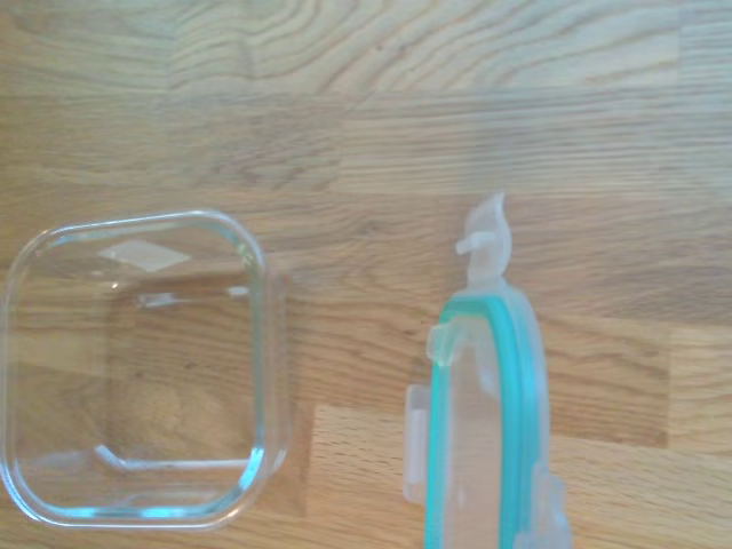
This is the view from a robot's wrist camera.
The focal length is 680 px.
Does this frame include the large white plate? No.
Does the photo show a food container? Yes.
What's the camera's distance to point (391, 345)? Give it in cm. Approximately 31.0 centimeters.
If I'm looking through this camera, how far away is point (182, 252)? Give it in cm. Approximately 34.8 centimeters.
